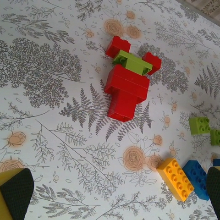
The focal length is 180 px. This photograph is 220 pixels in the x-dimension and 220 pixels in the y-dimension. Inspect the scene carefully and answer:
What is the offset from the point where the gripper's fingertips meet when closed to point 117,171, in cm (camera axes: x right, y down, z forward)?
(0.6, 6.0, 18.2)

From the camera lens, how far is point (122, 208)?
265 mm

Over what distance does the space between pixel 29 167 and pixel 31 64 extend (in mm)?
147

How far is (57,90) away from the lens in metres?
0.271

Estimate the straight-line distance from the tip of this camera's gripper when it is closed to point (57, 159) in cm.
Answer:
17.7

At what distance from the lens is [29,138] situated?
242 millimetres

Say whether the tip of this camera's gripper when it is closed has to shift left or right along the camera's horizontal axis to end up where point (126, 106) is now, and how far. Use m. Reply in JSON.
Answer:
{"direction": "right", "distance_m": 0.021}

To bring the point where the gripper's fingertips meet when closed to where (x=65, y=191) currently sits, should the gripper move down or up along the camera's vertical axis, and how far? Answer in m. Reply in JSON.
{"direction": "down", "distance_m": 0.077}

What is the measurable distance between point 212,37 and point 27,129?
0.472 m

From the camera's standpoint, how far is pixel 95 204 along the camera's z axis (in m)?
0.253

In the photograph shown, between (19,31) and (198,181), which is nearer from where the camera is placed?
(19,31)

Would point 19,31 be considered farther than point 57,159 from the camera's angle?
Yes

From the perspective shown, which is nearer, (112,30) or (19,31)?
(19,31)

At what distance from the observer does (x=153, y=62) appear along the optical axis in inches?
12.23

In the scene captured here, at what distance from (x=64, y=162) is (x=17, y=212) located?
17.2 centimetres

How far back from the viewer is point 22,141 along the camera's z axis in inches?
9.41

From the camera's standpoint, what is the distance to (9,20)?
268 millimetres

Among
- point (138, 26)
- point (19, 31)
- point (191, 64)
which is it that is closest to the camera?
point (19, 31)

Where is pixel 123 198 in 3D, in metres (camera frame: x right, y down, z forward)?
(0.021, 0.135, 0.269)

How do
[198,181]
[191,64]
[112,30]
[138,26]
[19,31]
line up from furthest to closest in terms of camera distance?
[191,64]
[138,26]
[112,30]
[198,181]
[19,31]

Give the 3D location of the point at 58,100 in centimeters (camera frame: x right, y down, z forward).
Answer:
(-7.6, -1.5, 26.8)

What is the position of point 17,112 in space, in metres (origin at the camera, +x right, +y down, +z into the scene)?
(-0.126, 0.003, 0.244)

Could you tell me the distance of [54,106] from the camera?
0.264 meters

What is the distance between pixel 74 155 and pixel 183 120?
21.7cm

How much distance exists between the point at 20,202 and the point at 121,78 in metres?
0.222

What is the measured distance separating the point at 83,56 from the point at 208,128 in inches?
10.60
